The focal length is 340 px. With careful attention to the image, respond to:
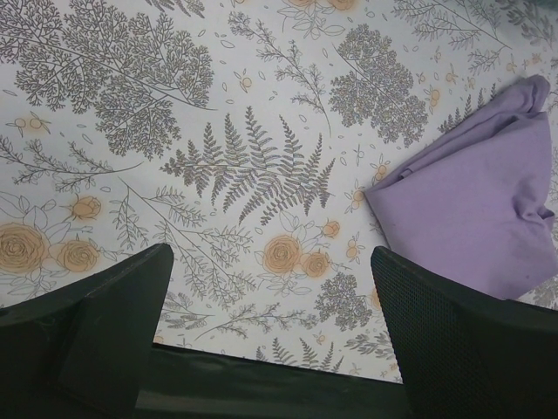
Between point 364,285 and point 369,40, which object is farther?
point 364,285

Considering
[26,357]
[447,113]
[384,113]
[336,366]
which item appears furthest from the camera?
[336,366]

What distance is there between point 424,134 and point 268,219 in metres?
0.190

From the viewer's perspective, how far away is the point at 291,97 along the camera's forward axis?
0.296 meters

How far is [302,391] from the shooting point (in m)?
0.384

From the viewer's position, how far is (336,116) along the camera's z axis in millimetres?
316

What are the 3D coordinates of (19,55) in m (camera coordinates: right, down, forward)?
(-0.167, -0.104, 0.223)

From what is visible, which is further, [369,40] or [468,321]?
[369,40]

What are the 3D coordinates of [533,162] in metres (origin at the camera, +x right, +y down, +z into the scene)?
(0.291, -0.055, 0.376)

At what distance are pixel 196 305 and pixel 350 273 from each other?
0.164 meters

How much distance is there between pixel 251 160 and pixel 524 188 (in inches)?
12.72

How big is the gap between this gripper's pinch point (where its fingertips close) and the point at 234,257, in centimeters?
16.9

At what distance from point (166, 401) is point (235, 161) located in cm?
23.7

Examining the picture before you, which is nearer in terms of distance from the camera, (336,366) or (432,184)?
(432,184)

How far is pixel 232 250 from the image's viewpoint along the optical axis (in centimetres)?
31.1

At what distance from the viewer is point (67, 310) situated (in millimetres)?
77

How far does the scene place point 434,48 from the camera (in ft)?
1.103

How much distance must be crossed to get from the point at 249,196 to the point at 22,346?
0.810 ft

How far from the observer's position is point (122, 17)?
238 millimetres

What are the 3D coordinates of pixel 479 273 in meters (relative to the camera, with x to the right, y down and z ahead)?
(0.254, 0.075, 0.416)

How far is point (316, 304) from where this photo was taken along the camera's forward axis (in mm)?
361

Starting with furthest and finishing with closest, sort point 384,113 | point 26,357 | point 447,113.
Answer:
point 447,113
point 384,113
point 26,357

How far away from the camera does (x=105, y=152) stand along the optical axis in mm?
255

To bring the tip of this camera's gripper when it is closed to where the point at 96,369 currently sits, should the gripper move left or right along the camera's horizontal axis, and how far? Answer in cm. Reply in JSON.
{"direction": "left", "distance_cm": 4.4}

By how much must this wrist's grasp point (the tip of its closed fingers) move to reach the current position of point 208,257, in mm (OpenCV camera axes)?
(-55, 21, 155)

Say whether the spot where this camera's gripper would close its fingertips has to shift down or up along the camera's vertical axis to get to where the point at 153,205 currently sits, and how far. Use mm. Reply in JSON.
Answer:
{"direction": "up", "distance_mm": 24}

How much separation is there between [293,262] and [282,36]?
203mm
